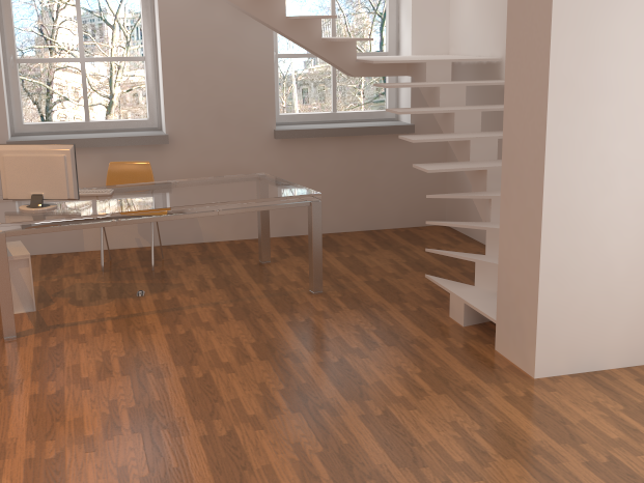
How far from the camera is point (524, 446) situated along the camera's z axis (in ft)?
13.9

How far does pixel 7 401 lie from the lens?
4.88 meters

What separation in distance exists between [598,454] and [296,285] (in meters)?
3.27

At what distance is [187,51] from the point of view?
8057 millimetres

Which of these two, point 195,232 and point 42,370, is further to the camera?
point 195,232

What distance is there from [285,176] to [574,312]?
4.02 meters

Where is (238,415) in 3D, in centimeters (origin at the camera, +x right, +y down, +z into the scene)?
(-43, 88, 465)

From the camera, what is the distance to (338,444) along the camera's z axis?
4.30 metres

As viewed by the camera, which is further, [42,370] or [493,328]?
[493,328]

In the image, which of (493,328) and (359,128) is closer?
(493,328)

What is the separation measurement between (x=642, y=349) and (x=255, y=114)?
4.33 m

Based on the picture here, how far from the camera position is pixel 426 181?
351 inches

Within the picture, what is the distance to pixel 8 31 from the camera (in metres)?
7.96

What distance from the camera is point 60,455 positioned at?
13.9ft

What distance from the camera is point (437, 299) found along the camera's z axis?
21.6 ft

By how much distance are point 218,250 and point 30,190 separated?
7.39ft

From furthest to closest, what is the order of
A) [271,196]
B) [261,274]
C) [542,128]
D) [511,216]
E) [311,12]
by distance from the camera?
[311,12]
[261,274]
[271,196]
[511,216]
[542,128]

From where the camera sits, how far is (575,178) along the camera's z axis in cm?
485

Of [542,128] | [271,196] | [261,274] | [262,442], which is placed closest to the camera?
[262,442]

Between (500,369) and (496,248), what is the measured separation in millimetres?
1254

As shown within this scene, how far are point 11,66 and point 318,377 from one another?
4477 millimetres

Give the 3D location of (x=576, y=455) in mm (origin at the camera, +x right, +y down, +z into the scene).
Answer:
(1160, 977, 4141)

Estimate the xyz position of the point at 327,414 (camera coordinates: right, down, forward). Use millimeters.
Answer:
(27, 878, 4645)
